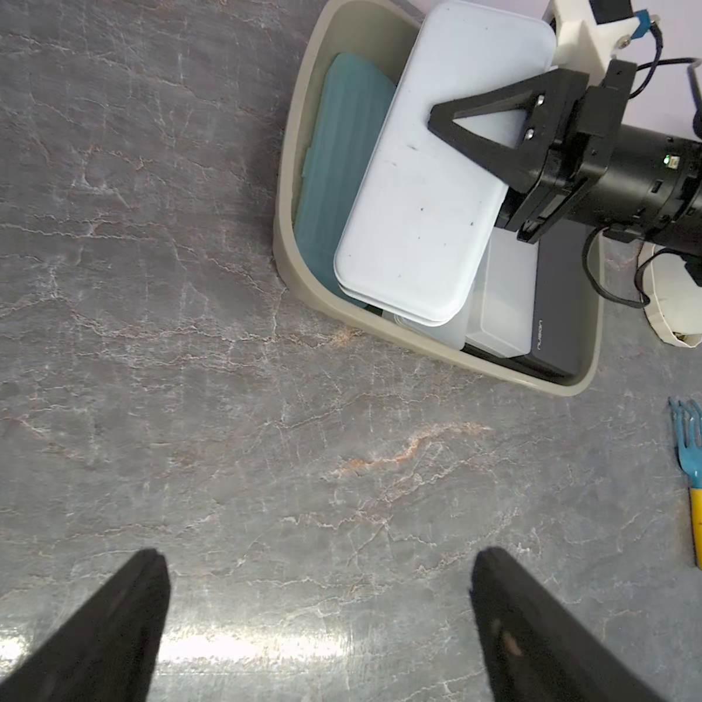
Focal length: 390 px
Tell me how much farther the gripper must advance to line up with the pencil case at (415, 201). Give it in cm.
Approximately 20.3 cm
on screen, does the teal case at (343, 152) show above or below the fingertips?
Above
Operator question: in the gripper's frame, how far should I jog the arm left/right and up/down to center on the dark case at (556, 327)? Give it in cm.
Right by 23.2 cm; down by 6.8 cm
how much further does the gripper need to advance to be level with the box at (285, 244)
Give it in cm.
Approximately 19.1 cm
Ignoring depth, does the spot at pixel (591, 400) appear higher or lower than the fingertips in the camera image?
Higher
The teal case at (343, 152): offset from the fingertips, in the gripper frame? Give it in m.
Right by 0.026 m; up by 0.074 m; forward by 0.301 m
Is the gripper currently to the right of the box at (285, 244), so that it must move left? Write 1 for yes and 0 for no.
1
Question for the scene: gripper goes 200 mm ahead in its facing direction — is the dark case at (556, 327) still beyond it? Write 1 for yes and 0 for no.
1
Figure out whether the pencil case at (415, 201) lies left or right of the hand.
Right
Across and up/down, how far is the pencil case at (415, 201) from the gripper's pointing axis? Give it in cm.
Right by 6.6 cm; up by 5.1 cm
